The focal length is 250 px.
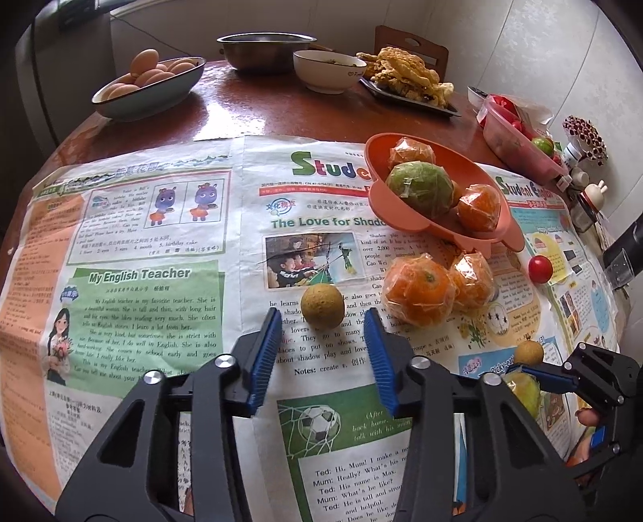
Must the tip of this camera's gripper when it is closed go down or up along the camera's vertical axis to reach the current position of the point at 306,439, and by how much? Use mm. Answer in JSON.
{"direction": "down", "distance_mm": 54}

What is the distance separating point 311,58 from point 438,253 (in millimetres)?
374

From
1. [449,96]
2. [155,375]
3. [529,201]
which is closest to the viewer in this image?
[155,375]

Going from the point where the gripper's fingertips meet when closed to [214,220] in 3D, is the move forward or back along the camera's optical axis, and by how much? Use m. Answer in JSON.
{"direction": "forward", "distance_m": 0.026}

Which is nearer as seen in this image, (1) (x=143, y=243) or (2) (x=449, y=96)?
(1) (x=143, y=243)

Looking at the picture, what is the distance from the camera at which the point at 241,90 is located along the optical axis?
296 mm

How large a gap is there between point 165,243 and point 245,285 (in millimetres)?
65

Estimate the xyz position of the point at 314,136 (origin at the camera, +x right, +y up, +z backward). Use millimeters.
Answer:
(-7, 125, -236)

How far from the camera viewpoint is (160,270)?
0.130 m

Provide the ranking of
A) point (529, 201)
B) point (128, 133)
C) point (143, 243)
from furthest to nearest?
point (529, 201)
point (128, 133)
point (143, 243)

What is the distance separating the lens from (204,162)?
7.10 inches

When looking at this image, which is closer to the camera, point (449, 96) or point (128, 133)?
point (128, 133)

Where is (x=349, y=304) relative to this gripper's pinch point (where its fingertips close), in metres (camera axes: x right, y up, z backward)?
(0.016, 0.007, -0.010)

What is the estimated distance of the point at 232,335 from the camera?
0.391 feet

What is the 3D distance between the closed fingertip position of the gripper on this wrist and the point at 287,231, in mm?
63

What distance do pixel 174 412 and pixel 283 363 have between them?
0.208ft

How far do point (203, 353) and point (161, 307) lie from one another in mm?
38

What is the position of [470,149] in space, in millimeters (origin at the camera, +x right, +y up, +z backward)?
(235, 170, -310)

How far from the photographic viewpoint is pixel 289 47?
0.295 metres

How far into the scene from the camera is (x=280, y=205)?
17.0 centimetres

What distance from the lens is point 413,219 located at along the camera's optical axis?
0.151 m

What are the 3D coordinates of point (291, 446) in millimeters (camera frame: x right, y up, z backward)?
(-14, -91, -93)

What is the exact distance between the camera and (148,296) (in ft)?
0.393

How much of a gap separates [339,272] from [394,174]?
0.258ft

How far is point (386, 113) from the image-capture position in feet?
1.025

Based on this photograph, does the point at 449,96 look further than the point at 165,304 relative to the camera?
Yes

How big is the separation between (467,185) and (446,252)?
105mm
